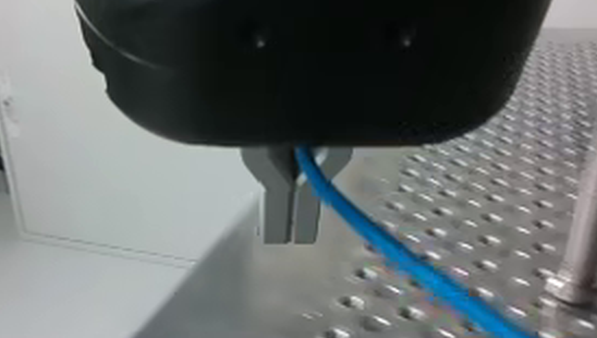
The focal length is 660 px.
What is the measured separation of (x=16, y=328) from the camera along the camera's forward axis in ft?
4.252

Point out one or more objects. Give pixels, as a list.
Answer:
- blue cable (469, 310)

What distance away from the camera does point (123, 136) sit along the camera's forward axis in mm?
1422

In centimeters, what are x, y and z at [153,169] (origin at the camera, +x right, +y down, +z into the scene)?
(-31.7, 0.0, 142.8)

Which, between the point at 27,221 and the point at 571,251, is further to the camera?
the point at 27,221

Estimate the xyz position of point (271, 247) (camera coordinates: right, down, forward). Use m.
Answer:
(-0.011, 0.031, 0.262)

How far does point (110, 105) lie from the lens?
4.608 feet

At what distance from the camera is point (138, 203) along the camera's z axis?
1.478 meters

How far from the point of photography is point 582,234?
22.3cm

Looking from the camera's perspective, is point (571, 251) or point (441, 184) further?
point (441, 184)

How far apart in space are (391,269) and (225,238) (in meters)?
0.068

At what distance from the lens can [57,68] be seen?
1414mm

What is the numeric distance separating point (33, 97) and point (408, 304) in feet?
4.625

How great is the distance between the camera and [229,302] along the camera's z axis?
0.744ft

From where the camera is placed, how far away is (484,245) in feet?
0.875

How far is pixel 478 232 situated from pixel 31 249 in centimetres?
151.1

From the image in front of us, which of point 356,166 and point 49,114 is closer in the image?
point 356,166

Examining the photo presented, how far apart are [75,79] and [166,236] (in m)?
0.400
